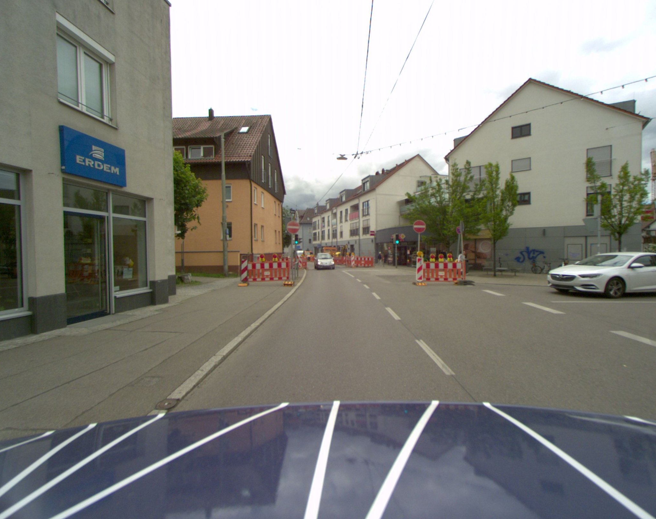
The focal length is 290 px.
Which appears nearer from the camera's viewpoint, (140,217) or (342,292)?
(140,217)

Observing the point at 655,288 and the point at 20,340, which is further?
the point at 655,288

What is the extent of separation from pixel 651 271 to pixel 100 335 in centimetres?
1513

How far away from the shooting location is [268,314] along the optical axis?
801cm

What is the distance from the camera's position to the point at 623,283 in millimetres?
8616

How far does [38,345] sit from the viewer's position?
212 inches

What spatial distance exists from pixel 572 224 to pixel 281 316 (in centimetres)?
2427

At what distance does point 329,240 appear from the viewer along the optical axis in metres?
63.1

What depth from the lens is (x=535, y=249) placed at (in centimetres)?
2282

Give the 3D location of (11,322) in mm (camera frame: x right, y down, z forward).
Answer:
(-5460, 1076, 5243)

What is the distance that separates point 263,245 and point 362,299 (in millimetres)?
15278

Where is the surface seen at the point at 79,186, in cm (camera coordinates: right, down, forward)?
(-514, -152, 622)

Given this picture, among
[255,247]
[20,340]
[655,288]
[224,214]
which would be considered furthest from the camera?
[255,247]

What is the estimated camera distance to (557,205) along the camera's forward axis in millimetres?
21911

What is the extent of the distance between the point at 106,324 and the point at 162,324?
125 cm

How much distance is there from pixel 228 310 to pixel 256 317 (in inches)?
50.1

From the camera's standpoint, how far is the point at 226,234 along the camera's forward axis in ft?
60.4

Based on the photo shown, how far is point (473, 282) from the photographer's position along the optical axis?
15.2 metres

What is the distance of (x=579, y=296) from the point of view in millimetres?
9047

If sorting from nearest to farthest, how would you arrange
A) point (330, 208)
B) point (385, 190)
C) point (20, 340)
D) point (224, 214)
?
point (20, 340)
point (224, 214)
point (385, 190)
point (330, 208)

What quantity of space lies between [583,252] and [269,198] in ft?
82.2

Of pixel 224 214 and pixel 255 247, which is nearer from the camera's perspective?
pixel 224 214

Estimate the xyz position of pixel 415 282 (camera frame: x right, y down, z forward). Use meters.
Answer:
(4.68, 1.23, 15.44)
